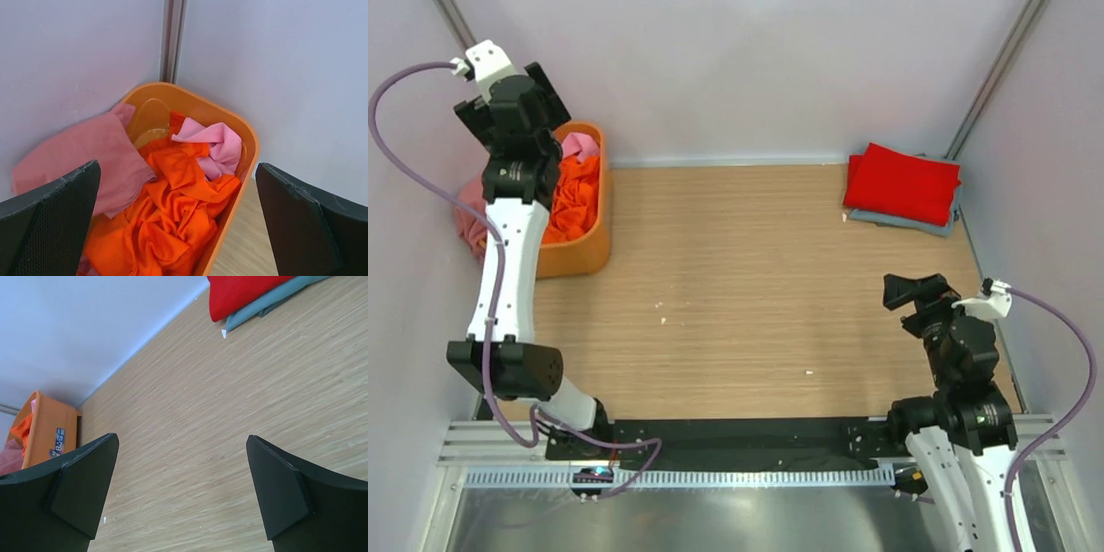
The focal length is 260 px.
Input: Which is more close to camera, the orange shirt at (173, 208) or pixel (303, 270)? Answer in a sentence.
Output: Pixel (303, 270) is the nearer one.
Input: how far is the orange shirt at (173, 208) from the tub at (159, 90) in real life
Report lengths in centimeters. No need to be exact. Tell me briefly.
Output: ~25 cm
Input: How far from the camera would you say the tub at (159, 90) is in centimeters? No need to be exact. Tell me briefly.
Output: Roughly 55 cm from the viewpoint.
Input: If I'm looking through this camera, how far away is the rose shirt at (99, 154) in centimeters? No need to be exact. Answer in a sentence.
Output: It's roughly 44 cm from the lens.
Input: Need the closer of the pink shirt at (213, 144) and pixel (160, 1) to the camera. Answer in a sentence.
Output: That would be pixel (160, 1).
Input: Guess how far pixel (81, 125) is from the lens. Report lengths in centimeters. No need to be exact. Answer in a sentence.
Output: That's 43 cm.
